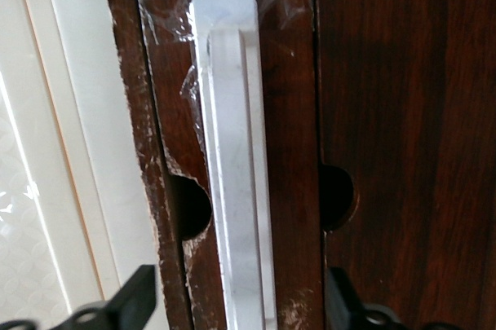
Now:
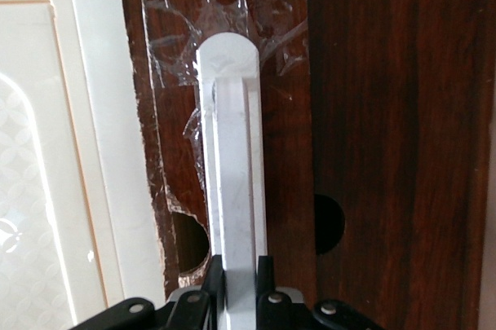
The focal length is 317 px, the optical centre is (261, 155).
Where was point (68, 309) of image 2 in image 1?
[59, 289]
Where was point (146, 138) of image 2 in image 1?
[132, 103]
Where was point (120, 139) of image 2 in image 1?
[103, 104]
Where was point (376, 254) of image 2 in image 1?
[391, 231]
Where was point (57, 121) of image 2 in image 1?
[30, 84]
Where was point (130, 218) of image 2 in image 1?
[119, 193]
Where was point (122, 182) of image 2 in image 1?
[109, 153]
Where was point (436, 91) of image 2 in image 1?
[468, 45]
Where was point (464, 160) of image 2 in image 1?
[495, 125]
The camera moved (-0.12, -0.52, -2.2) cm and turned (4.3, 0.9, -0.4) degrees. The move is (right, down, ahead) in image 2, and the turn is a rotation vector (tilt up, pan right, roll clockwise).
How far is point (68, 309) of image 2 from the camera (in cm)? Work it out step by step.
In image 1: (59, 289)
Lens distortion: small
With the camera's turn undone = (59, 289) rotated by (-4.3, -0.9, 0.4) degrees = (43, 318)
Shift in x = 43 - 68 = -25 px
Pixels from centre = 43 - 261 = -218 px
Depth = (focal length · move right - pixels from centre · move ahead) / shift = (317 · (-0.12) - (-218) · (-2.2)) / (-25) = (-38.04 - 479.6) / (-25) = -517.64 / (-25) = 20.7 cm
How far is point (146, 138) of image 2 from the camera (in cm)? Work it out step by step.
In image 1: (132, 103)
Lens distortion: small
With the camera's turn undone = (132, 103) rotated by (-4.3, -0.9, 0.4) degrees = (128, 126)
Shift in x = 128 - 146 = -18 px
Pixels from centre = 128 - 261 = -133 px
Depth = (focal length · move right - pixels from centre · move ahead) / shift = (317 · (-0.12) - (-133) · (-2.2)) / (-18) = (-38.04 - 292.6) / (-18) = -330.64 / (-18) = 18.4 cm
